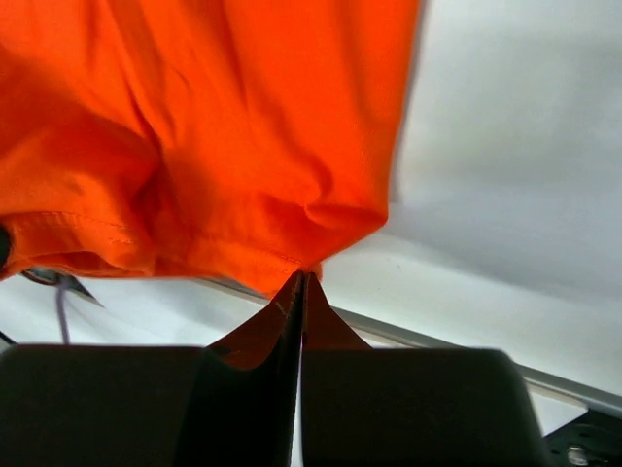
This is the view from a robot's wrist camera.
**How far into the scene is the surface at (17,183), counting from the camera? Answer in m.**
Depth: 0.174 metres.

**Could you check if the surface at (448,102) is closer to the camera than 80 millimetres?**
no

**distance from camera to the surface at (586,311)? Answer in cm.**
Depth: 17.4 centimetres.

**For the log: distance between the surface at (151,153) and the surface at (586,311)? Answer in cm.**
That's roughly 22.2 centimetres.

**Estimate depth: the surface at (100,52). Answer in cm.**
It's about 16.4 centimetres away.

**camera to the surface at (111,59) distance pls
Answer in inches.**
6.5 inches or so.

